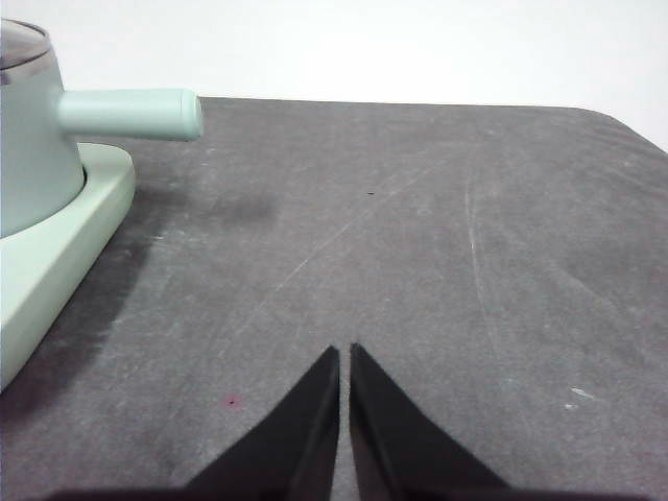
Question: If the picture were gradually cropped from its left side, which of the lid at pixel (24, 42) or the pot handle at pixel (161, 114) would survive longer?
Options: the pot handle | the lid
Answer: the pot handle

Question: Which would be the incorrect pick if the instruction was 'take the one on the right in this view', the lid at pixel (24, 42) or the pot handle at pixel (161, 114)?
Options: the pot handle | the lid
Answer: the lid

